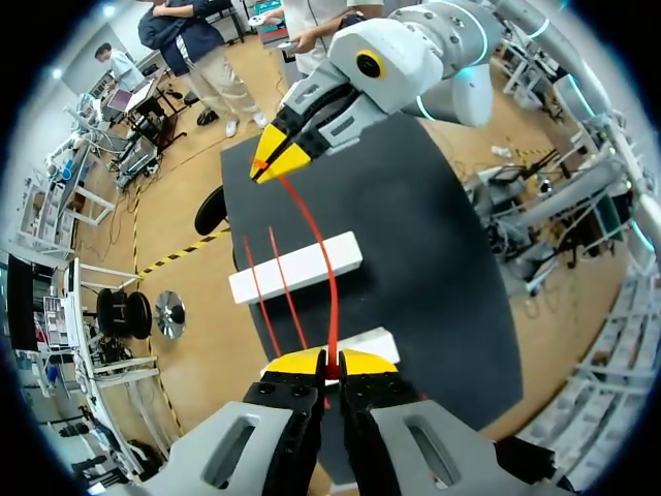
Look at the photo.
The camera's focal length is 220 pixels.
Question: Judging by depth only, is the surface at (343, 272) nearer to the viewer than the surface at (500, 185)? (yes/no)
Answer: Yes.

Question: distance from camera to the surface at (510, 236), in cm? Answer in a sentence.
Answer: In camera coordinates, the surface at (510, 236) has a depth of 104.6 cm.

Question: Of the two, the surface at (187, 270) and the surface at (428, 155), which is closest to the camera? Answer in a sentence.
Answer: The surface at (187, 270) and the surface at (428, 155) differ in depth, and the closer of them is the surface at (428, 155).

Question: distance from camera to the surface at (263, 189), in cm? Answer in a sentence.
Answer: In this image, the depth of the surface at (263, 189) is roughly 58.9 cm.

Question: Is distance camera to the surface at (440, 175) smaller than 20 cm? (yes/no)
Answer: No.

Question: Kindly provide the distance between the surface at (428, 155) and the surface at (343, 272). Measure in cm. Answer in a sentence.
Answer: The straight-line distance between the surface at (428, 155) and the surface at (343, 272) is 45.7 cm.

